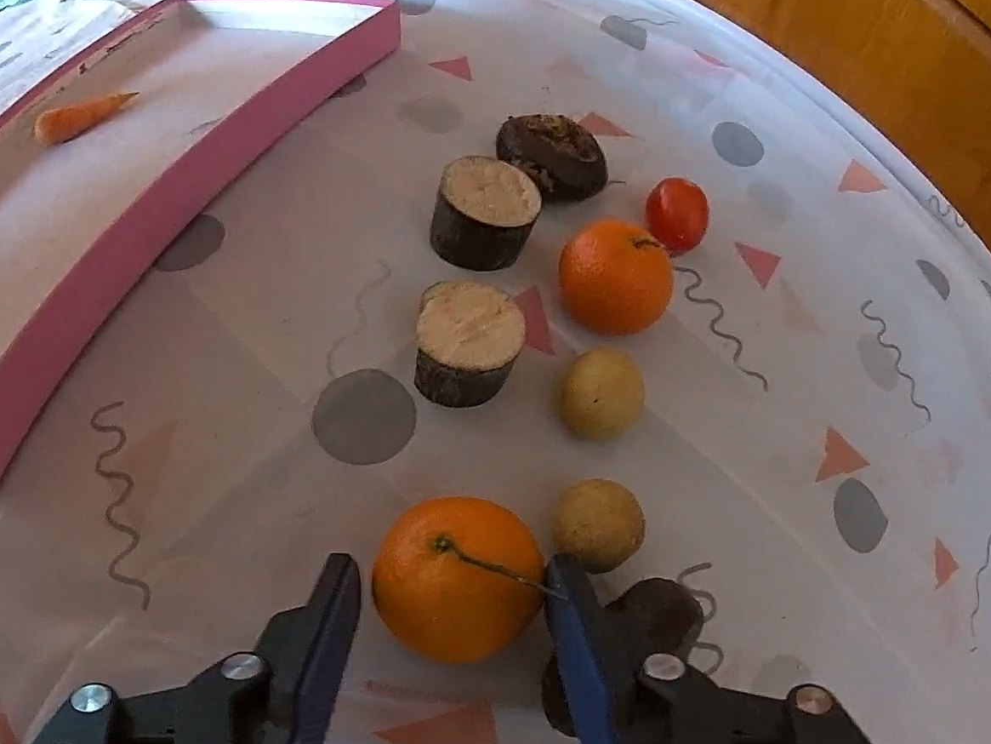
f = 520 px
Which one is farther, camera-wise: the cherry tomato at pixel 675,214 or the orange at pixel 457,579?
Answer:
cherry tomato
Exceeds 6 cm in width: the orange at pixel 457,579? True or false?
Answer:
False.
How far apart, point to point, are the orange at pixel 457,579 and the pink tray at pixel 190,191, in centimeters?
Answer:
16
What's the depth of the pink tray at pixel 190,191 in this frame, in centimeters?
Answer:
16
